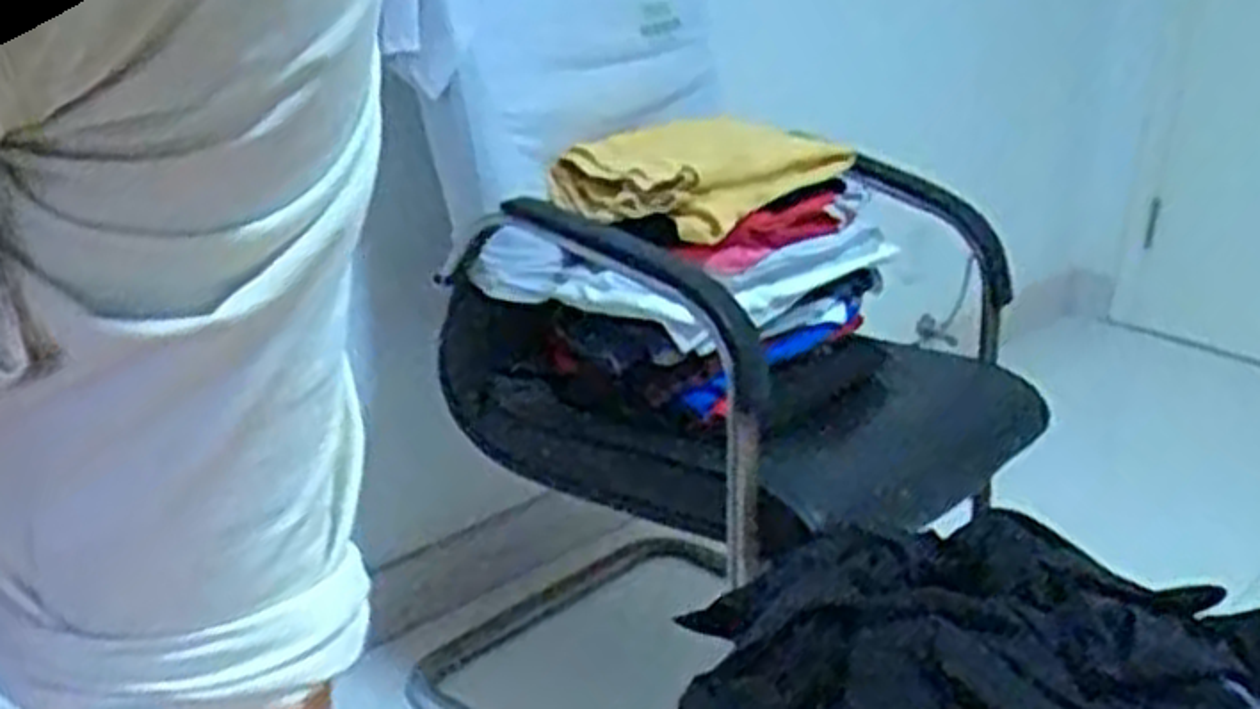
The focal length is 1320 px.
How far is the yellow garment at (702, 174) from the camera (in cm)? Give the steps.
Edges: (548, 193), (855, 154)
Physical size ≈ 35.2 cm
Size in the image = sqrt((855 - 548)^2 + (193 - 154)^2) = 309 px
Depth = focal length * physical size / size in the image = 1320 * 35.2 / 309 = 150.4 cm
